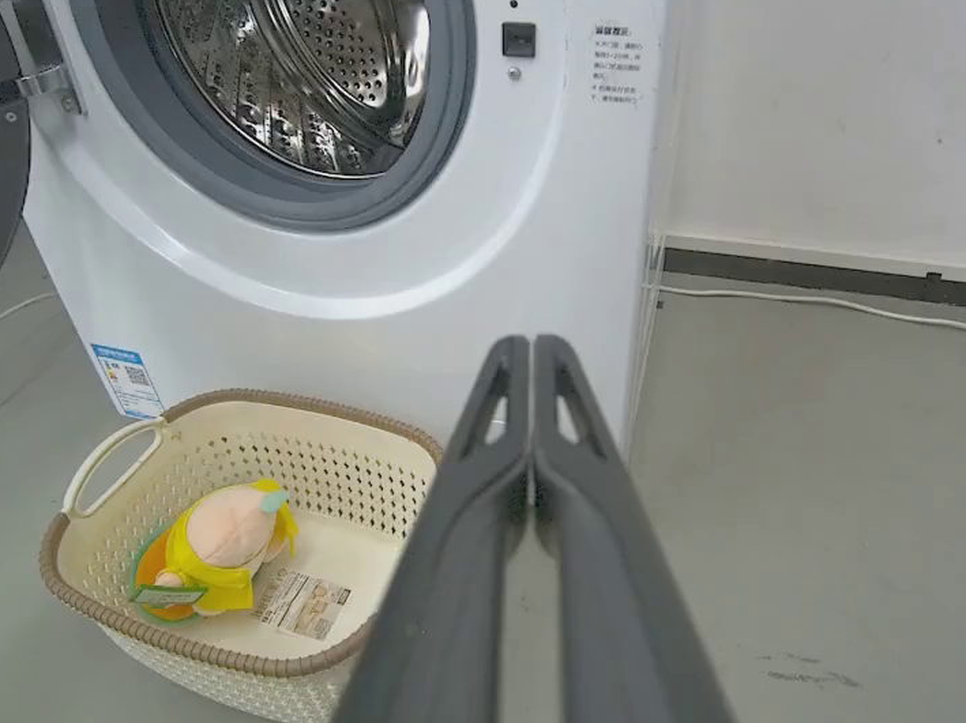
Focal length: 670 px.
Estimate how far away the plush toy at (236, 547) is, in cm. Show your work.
True size ~ 14.1 cm
Edge pixels: (138, 566), (293, 537)
Size in pixels = sqrt((293 - 138)**2 + (566 - 537)**2) = 158 px
Depth = focal length * true size / size in pixels = 670 * 14.1 / 158 = 59.8 cm
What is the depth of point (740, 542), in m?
0.688
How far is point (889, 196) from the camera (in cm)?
94.2
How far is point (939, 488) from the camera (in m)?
0.731
